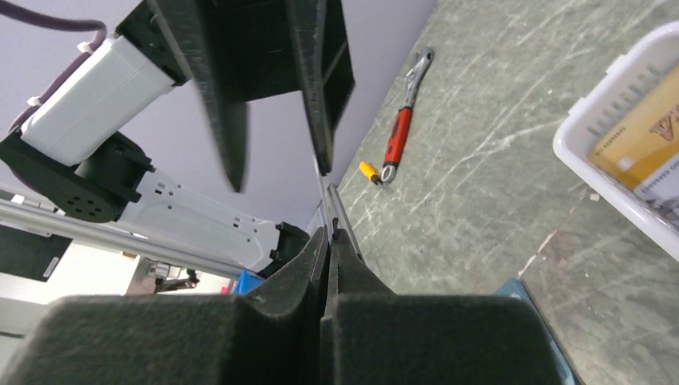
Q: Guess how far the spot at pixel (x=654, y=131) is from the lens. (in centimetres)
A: ~22.9 centimetres
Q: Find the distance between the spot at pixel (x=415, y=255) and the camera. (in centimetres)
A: ~44.4 centimetres
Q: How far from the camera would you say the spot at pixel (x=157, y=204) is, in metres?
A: ~0.417 metres
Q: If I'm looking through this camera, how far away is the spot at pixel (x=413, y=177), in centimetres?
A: ~51.6 centimetres
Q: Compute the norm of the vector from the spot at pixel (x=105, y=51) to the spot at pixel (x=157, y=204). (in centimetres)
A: ~19.5 centimetres
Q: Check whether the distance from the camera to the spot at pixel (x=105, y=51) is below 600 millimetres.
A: Yes
